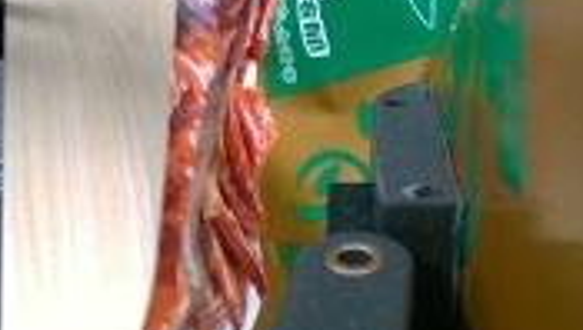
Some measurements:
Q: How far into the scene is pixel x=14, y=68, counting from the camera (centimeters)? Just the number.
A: 38.1
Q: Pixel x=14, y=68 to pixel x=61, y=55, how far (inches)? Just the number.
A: 1.0
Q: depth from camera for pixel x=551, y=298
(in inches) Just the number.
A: 2.5
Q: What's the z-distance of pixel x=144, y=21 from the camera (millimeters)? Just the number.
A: 383
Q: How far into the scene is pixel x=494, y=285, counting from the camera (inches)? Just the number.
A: 3.0
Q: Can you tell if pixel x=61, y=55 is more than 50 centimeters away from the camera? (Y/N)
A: N
